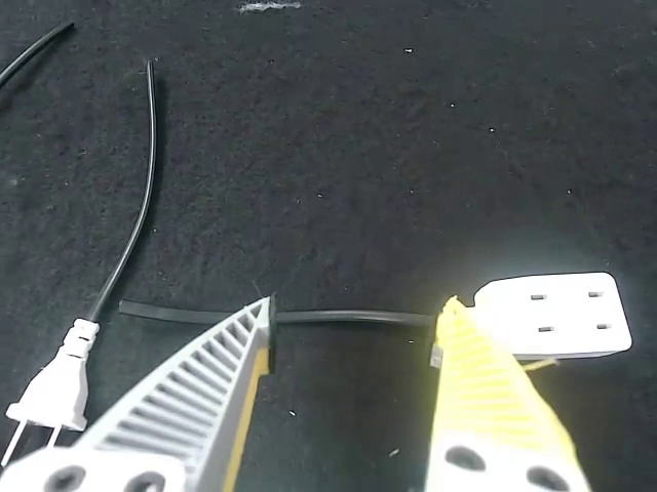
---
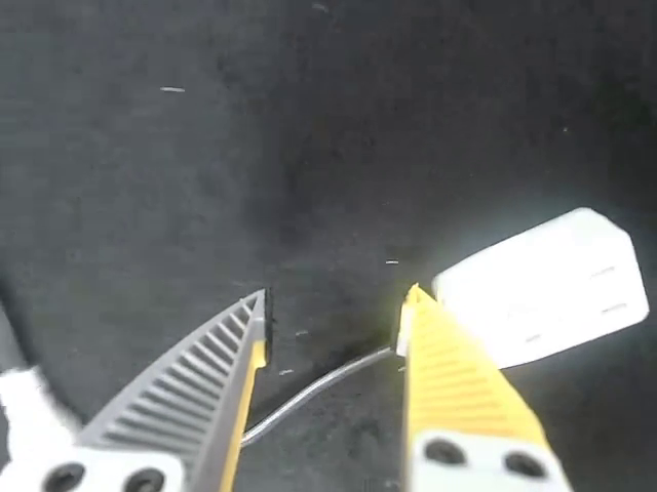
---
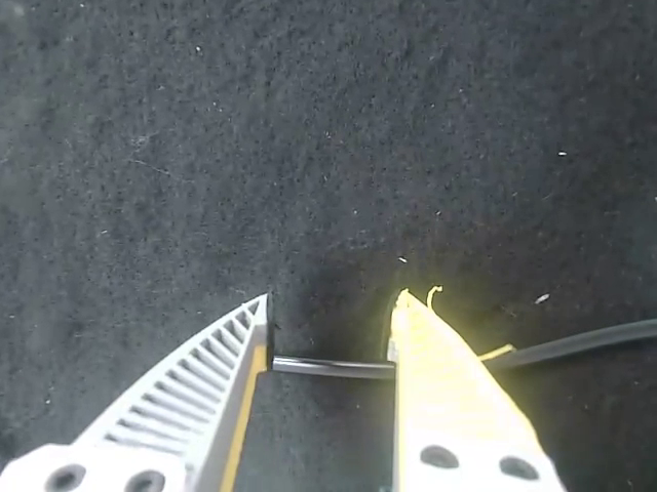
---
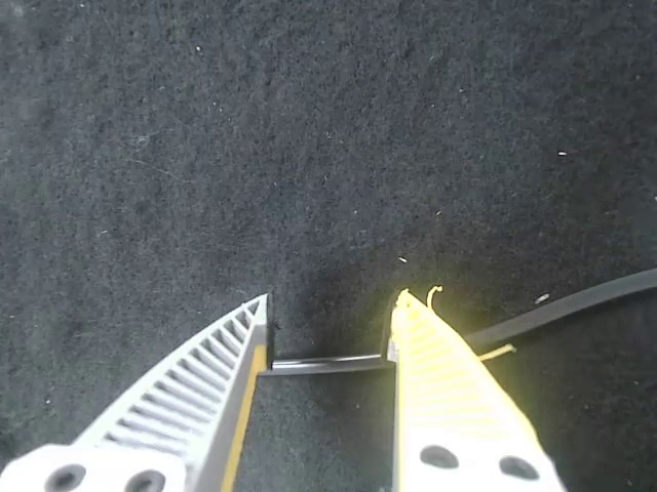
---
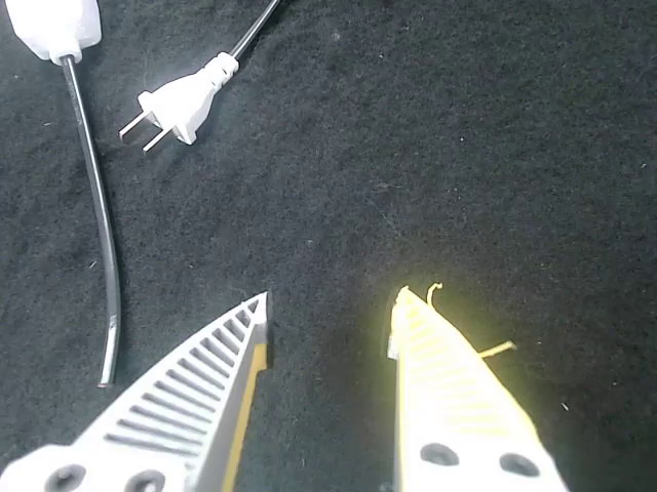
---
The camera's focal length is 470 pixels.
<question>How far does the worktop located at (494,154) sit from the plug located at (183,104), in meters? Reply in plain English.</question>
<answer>The distance of the plug located at (183,104) from the worktop located at (494,154) is about 0.115 metres.</answer>
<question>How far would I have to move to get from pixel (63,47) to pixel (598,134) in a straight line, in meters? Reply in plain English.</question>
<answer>In the real scene, pixel (63,47) and pixel (598,134) are separated by 0.205 metres, point to point.</answer>
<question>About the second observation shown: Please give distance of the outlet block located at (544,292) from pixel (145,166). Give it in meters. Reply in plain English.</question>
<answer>A string stretched from the outlet block located at (544,292) to pixel (145,166) would measure 0.112 metres.</answer>
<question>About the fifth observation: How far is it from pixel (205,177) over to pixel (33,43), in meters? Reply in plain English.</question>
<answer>Pixel (205,177) and pixel (33,43) sit about 0.090 metres from each other.</answer>
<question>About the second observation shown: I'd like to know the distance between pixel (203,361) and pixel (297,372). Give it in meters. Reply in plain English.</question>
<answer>Between pixel (203,361) and pixel (297,372), the distance is 0.068 metres.</answer>
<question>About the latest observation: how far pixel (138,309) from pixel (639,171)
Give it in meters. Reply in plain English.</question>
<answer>Measured in 3D, the distance from pixel (138,309) to pixel (639,171) is 0.180 metres.</answer>
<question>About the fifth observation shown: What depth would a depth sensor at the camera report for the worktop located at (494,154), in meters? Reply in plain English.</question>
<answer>The picture puts the worktop located at (494,154) at a depth of 0.169 metres.</answer>
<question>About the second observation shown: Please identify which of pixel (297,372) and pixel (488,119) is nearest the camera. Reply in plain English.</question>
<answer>Between pixel (297,372) and pixel (488,119), the one closer to the camera is pixel (488,119).</answer>
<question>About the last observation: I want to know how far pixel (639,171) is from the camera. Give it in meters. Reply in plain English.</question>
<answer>Pixel (639,171) has a depth from the camera of 0.163 metres.</answer>
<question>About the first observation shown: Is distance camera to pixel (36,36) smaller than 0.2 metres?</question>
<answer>No</answer>
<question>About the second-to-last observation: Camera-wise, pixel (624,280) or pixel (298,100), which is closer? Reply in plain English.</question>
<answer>Measured from the camera, the closer of pixel (624,280) and pixel (298,100) is pixel (624,280).</answer>
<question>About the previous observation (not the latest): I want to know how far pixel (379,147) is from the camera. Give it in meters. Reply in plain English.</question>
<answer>From where the picture was taken, pixel (379,147) is about 0.141 metres away.</answer>
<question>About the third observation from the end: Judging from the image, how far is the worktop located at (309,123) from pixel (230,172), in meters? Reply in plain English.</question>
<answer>Measured point to point, the worktop located at (309,123) and pixel (230,172) are 0.029 metres apart.</answer>
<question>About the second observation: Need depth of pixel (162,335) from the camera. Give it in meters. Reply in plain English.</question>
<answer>The z-distance from the camera to pixel (162,335) is 0.153 metres.</answer>
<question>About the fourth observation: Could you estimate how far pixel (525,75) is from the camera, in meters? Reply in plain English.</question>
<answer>By my estimate, pixel (525,75) is 0.136 metres from the camera.</answer>
